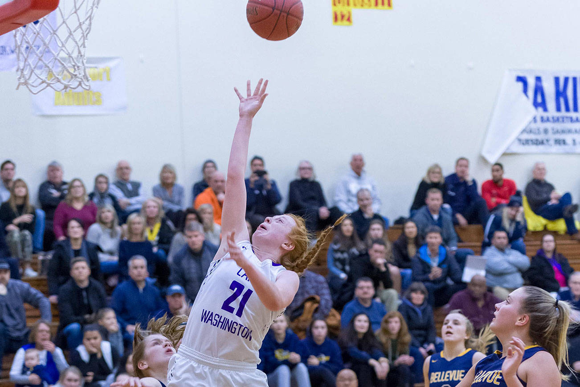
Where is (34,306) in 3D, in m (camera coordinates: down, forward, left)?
(1.22, 14.95, 2.75)

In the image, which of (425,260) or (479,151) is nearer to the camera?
(425,260)

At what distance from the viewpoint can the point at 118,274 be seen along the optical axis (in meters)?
15.9

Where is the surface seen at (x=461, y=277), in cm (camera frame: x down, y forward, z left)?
(103, 1722, -213)

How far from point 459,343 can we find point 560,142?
587 inches

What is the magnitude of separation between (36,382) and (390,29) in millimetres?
11569

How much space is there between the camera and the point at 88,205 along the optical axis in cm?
1731

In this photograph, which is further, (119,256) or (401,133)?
(401,133)

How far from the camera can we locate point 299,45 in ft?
72.2

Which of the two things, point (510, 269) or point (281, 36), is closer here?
point (281, 36)

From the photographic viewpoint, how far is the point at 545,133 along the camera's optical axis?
2383 centimetres

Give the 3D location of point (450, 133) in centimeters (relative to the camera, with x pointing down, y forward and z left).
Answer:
(-99, 2314, -267)

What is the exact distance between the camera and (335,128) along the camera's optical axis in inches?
874

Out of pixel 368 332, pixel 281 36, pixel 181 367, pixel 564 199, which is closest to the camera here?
pixel 181 367

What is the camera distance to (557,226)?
69.7 ft

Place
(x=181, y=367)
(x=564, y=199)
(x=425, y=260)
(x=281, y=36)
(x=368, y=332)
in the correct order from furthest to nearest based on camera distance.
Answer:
(x=564, y=199)
(x=425, y=260)
(x=368, y=332)
(x=281, y=36)
(x=181, y=367)

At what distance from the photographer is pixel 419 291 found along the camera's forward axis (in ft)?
50.9

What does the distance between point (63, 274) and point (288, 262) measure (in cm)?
928

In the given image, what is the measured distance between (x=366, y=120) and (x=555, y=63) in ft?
12.3

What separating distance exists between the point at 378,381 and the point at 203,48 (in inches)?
339

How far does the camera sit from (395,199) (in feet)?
74.0

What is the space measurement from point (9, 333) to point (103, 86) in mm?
7015

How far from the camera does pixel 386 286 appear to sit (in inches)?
637
